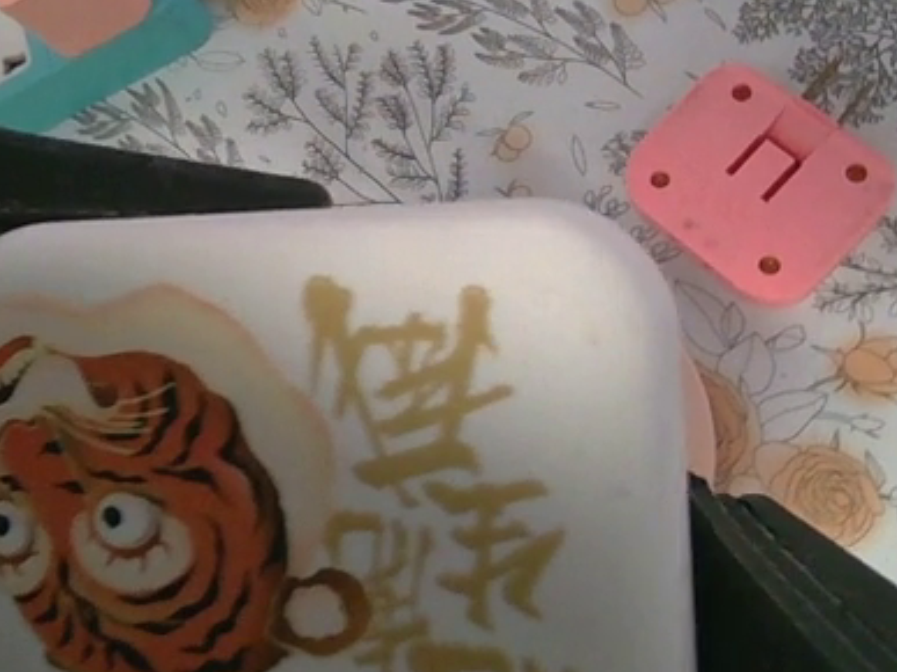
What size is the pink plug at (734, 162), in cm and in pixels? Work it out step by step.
Real span ≈ 6.5 cm
Edge pixels: (670, 112), (848, 253)
Span in pixels = √((848 - 670)² + (253 - 112)²) = 227 px
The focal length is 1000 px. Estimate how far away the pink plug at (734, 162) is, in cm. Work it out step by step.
Depth = focal length · real span / span in pixels = 1000 · 6.5 / 227 = 28.6 cm
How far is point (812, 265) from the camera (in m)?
0.280
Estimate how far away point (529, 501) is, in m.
0.063
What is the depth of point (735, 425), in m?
0.289
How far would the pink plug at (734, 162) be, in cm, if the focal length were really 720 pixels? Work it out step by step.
Depth = focal length · real span / span in pixels = 720 · 6.5 / 227 = 20.6 cm
